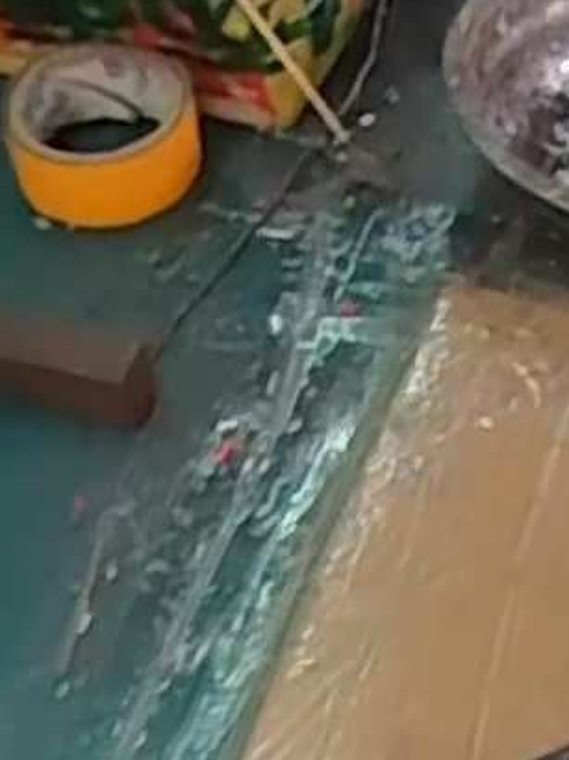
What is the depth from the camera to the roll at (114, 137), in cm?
42.1
